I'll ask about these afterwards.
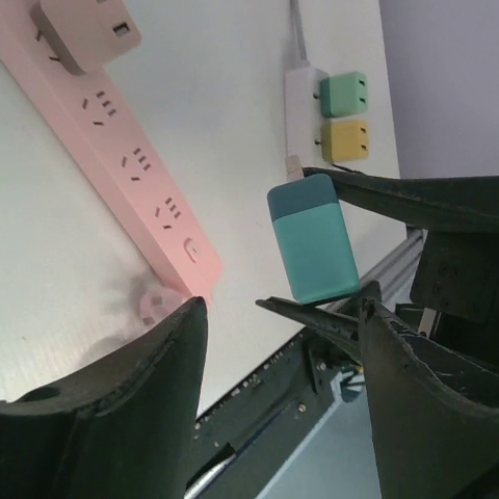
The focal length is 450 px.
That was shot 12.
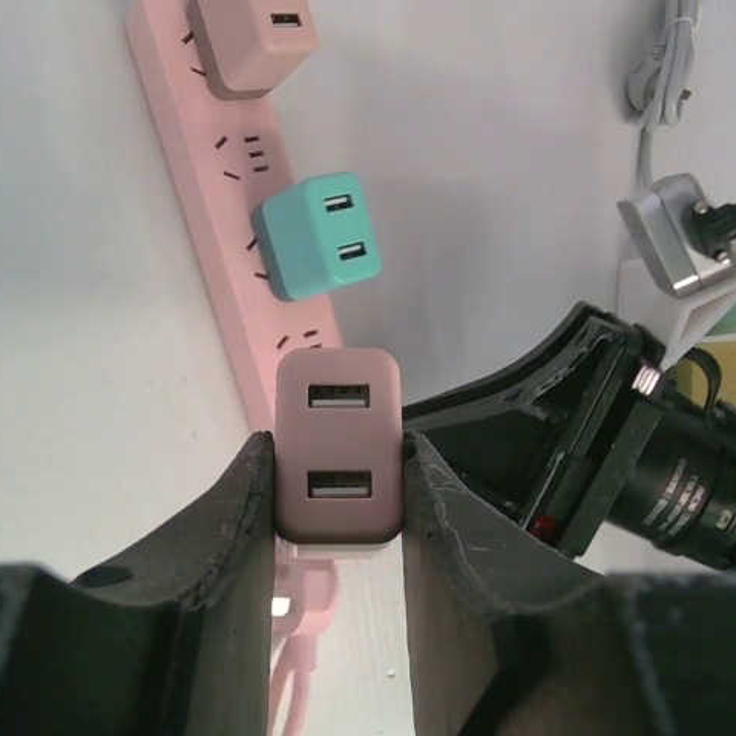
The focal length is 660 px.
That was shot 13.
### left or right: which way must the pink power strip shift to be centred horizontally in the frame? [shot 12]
Right

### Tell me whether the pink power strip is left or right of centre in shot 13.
Left

